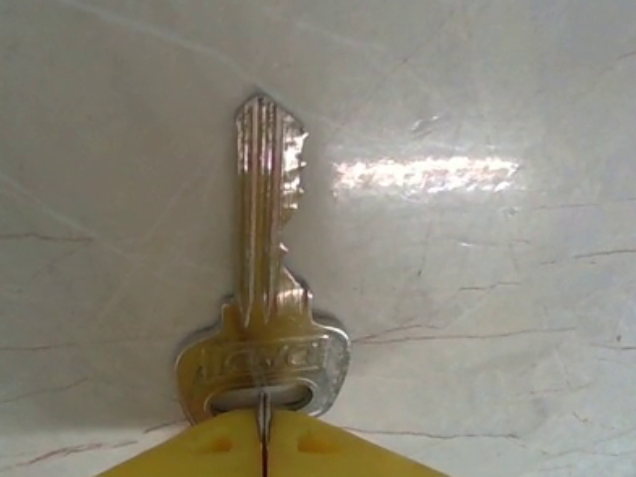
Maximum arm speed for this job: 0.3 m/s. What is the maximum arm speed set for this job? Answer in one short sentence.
The maximum arm speed is 0.3 m/s.
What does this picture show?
A metal key lies on a pale, shiny surface with thin reddish veins, with its head at the tips of a gripper's jaws.
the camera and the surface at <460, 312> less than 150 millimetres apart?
yep
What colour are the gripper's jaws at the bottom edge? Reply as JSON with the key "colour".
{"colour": "yellow"}
